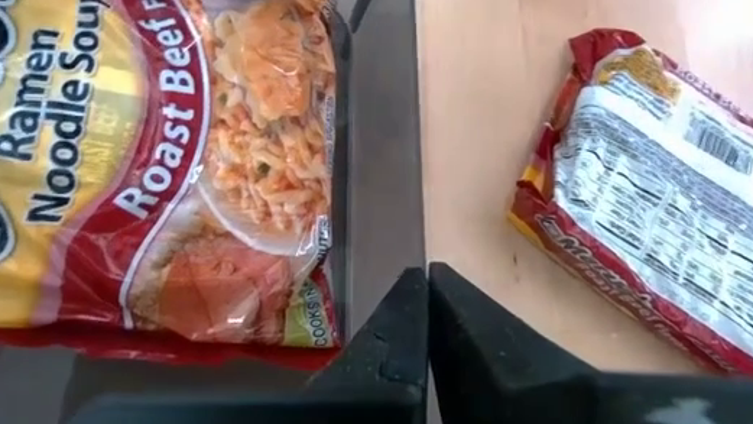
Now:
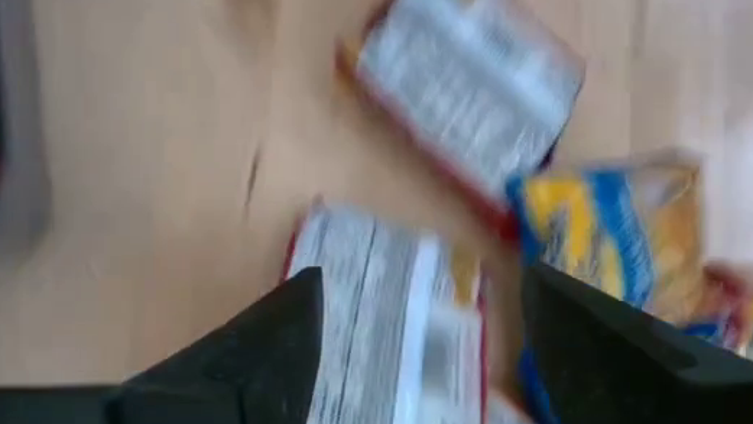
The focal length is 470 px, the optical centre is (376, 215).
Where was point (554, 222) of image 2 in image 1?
out of view
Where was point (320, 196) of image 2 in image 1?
hidden
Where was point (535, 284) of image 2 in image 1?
on the gripper
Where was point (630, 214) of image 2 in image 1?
out of view
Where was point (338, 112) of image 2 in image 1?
[516, 264]
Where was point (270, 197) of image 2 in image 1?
hidden
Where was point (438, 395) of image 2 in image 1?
out of view
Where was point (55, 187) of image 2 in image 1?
hidden
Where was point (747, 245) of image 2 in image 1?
out of view
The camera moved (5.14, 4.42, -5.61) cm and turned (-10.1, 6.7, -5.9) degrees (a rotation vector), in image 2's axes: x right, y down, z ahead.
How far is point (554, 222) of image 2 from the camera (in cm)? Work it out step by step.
In image 1: out of view, so can't triangulate
Depth ≈ 23.7 cm
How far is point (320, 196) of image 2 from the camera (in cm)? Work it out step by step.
In image 1: hidden, so can't triangulate
Depth ≈ 23.4 cm
